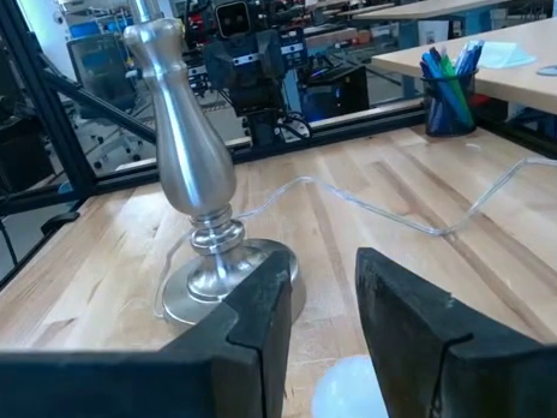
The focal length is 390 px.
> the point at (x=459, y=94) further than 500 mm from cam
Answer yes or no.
yes
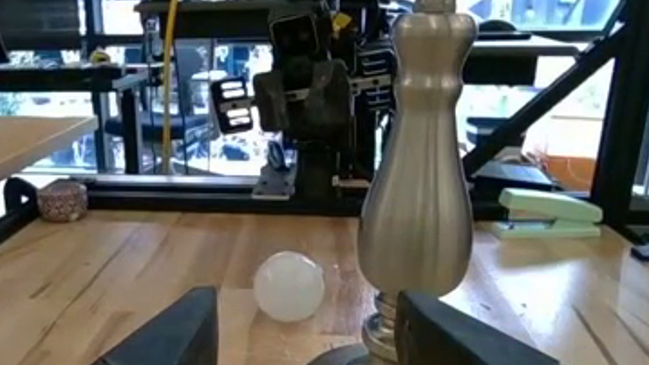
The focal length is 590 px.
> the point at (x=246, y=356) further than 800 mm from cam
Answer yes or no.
no
